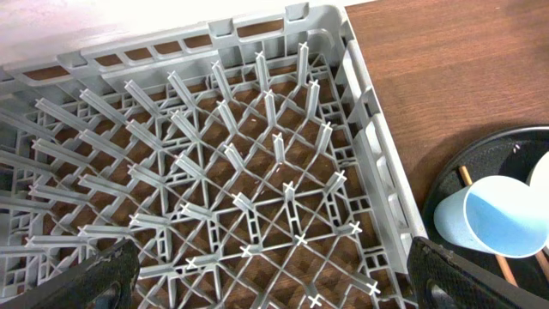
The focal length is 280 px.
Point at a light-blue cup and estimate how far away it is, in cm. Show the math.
Position in the image: (497, 218)
Endpoints: (485, 251), (501, 176)
Span in the image = sqrt((501 - 485)**2 + (251 - 176)**2) = 77 px
Real span ~ 7.7 cm
Depth = focal length * real span / span in the image = 280 * 7.7 / 77 = 28.0 cm
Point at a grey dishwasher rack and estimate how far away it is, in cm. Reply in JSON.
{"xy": [240, 172], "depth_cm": 36.9}
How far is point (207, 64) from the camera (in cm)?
39.7
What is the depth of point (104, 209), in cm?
36.1
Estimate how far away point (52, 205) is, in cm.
37.1
